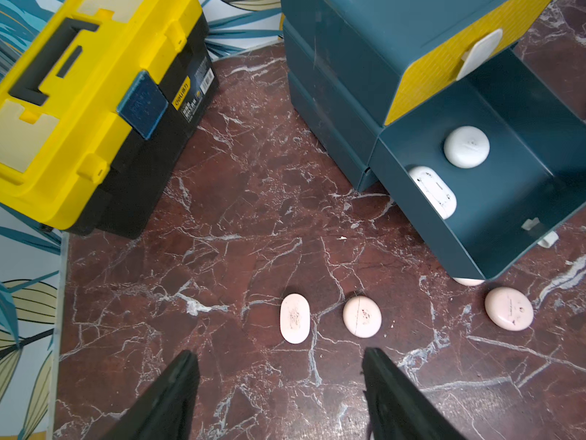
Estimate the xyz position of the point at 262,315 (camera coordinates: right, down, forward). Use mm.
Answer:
(-47, 133, 361)

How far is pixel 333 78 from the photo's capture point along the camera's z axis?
286 mm

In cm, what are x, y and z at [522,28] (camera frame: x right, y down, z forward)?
(22.4, -17.6, 25.3)

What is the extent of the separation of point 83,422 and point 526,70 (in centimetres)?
70.6

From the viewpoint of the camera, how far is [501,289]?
336mm

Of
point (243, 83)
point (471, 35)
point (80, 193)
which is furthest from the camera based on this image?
point (243, 83)

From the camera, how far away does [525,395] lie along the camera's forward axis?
12.44 inches

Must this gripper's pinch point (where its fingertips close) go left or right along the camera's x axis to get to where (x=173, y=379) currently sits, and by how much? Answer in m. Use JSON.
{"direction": "left", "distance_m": 0.032}

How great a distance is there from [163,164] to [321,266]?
306 mm

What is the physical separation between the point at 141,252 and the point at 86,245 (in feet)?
0.354

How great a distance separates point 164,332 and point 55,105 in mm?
311

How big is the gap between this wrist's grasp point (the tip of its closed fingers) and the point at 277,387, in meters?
0.289

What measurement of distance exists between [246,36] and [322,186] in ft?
1.179

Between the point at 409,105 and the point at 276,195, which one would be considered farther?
the point at 276,195

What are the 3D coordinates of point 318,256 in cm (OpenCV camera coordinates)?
(3.7, 5.2, 38.0)

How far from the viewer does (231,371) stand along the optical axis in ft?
1.124

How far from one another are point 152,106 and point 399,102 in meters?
0.314

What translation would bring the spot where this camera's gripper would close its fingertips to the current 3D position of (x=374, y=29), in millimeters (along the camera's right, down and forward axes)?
(72, -196, 110)

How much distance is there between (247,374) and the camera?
34.1 centimetres

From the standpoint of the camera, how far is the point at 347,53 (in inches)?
9.47

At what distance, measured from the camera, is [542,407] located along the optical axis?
12.26 inches

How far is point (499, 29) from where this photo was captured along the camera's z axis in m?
0.225

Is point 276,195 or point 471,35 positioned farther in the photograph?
point 276,195

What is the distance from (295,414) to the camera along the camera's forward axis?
1.062ft

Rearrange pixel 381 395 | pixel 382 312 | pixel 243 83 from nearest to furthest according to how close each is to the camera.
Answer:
1. pixel 381 395
2. pixel 382 312
3. pixel 243 83

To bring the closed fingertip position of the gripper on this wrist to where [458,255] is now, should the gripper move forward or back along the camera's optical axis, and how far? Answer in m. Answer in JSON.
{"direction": "forward", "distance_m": 0.171}

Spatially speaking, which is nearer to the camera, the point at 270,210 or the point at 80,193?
the point at 80,193
